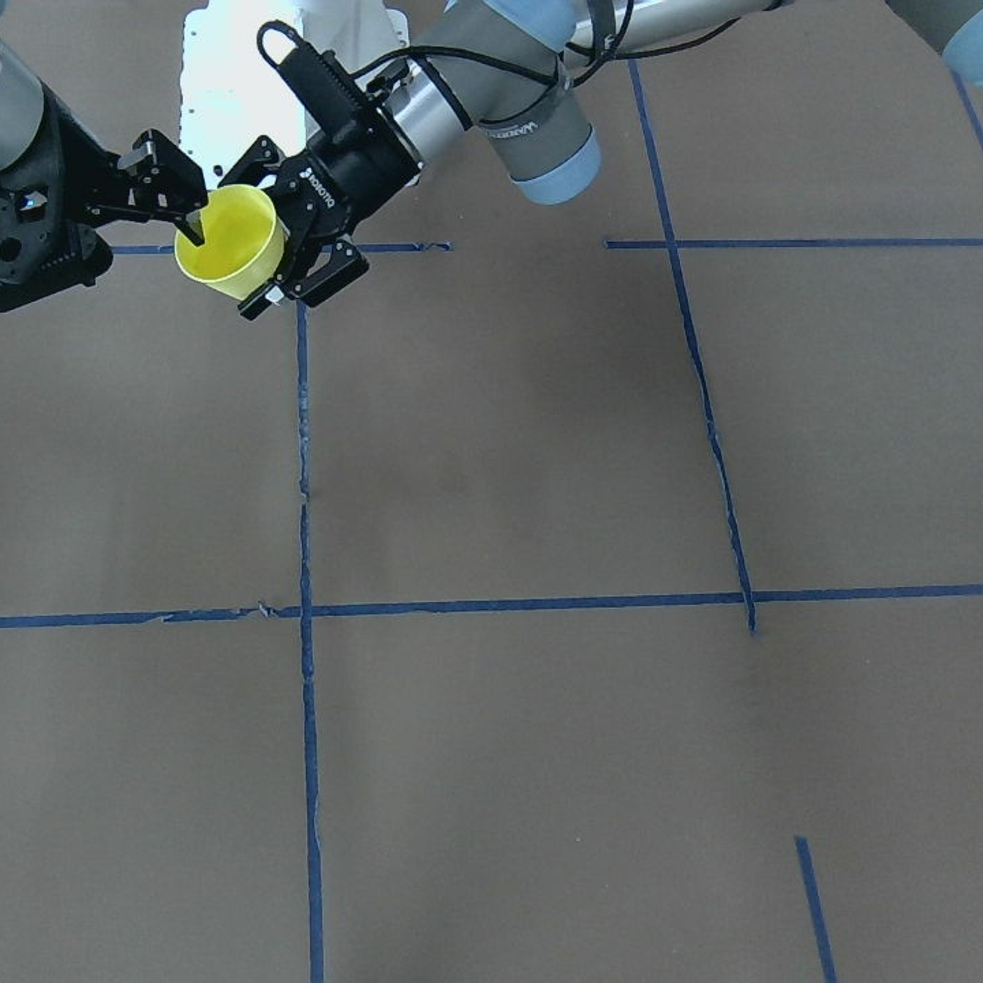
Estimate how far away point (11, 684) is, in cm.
79.7
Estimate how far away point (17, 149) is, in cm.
52.1
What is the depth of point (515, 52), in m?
0.680
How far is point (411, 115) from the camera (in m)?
0.692
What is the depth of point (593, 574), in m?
0.858
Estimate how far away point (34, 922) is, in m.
0.723
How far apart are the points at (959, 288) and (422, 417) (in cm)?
60.8
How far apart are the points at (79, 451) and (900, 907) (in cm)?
80.2
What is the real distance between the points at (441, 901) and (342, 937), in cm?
8.2
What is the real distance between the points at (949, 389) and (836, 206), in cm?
24.6
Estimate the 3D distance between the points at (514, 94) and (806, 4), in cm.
71.1
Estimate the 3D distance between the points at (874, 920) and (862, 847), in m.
0.056
